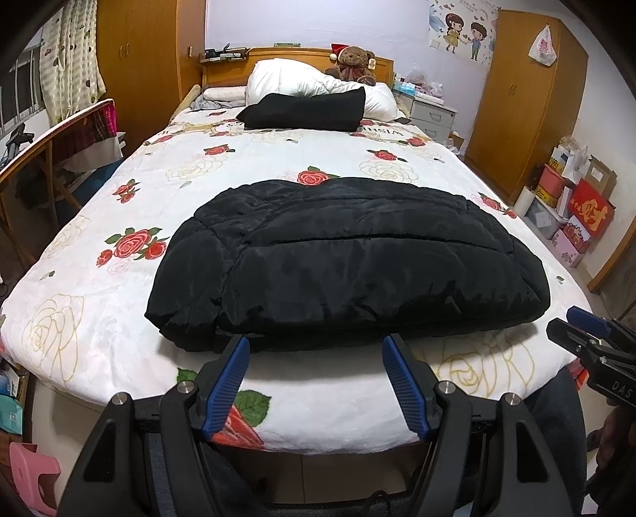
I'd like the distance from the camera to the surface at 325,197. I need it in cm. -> Approximately 27.1 centimetres.
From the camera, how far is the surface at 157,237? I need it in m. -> Approximately 0.401 metres.
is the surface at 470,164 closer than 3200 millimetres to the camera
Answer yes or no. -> Yes.
